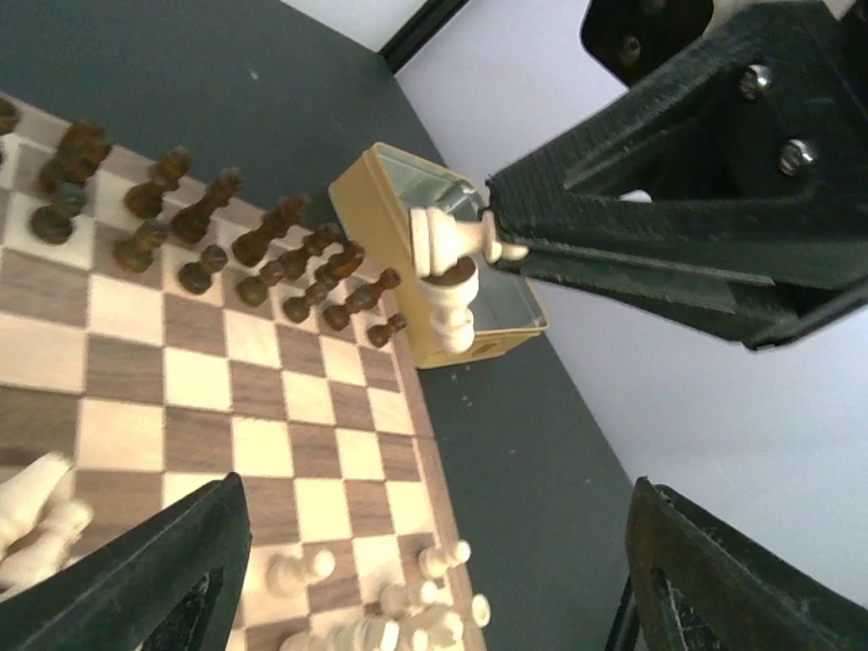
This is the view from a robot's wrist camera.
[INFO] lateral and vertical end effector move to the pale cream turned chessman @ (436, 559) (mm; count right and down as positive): -3, +159
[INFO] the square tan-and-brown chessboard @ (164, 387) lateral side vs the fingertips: left
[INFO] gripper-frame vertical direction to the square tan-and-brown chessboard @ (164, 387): down
